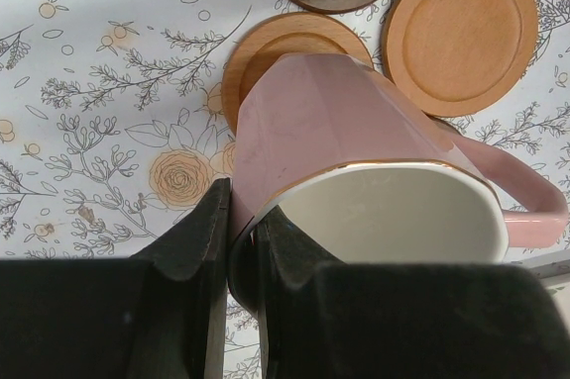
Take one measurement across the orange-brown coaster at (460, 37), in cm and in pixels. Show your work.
Physical size: about 9.1 cm
Opposite edges: (384, 66), (538, 25)
Size in the image = sqrt((538 - 384)^2 + (66 - 25)^2) = 159 px
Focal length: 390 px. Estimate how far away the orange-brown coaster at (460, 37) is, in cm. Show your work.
Depth = focal length * physical size / size in the image = 390 * 9.1 / 159 = 22.3 cm
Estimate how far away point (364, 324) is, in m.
0.031
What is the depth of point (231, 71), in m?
0.221
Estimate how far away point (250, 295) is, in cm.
11.8
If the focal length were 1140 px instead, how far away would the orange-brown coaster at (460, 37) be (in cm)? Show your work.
Depth = focal length * physical size / size in the image = 1140 * 9.1 / 159 = 65.2 cm
